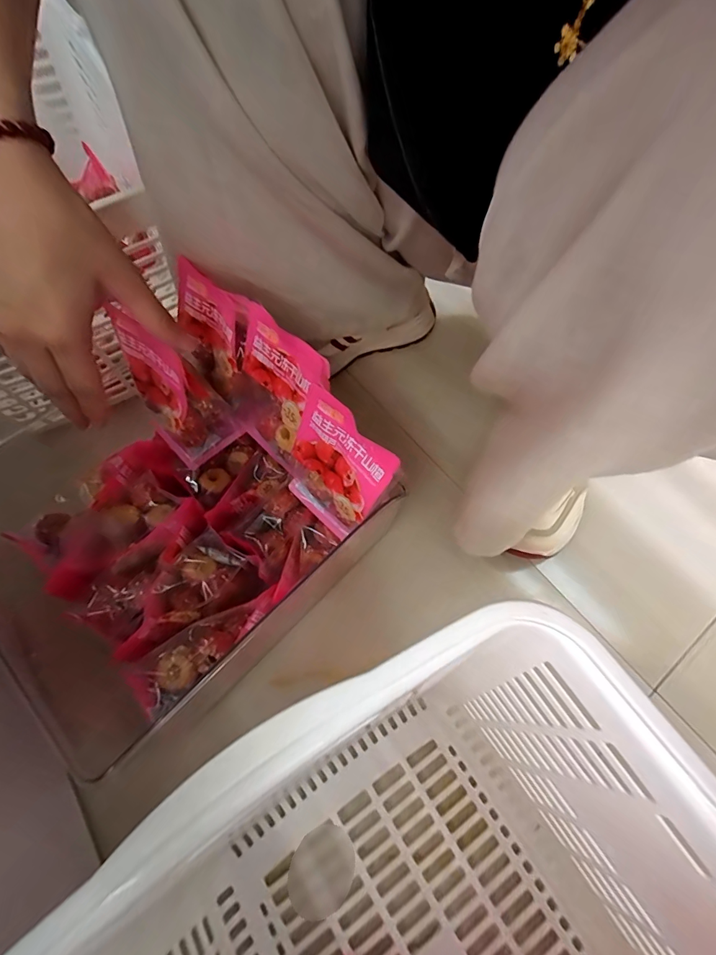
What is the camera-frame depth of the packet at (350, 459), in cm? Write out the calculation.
Edges: (306, 399), (394, 481)
True span parallel to the image plane ≈ 9.2 cm
Span in pixels = sqrt((394 - 306)^2 + (481 - 399)^2) = 120 px
Focal length ≈ 420 px
Depth = focal length * true span / span in pixels = 420 * 9.2 / 120 = 32.2 cm
